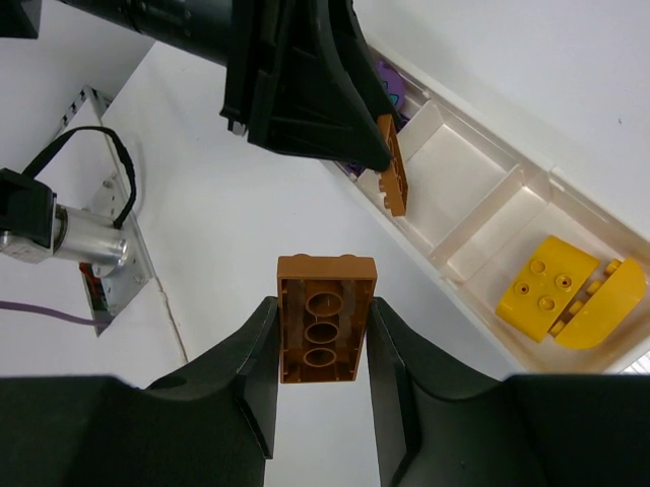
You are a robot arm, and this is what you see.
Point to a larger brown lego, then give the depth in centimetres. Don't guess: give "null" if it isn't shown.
(325, 335), 14.8 centimeters
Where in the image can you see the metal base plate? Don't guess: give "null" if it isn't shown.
(126, 287)
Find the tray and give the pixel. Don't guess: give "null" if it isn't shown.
(447, 279)
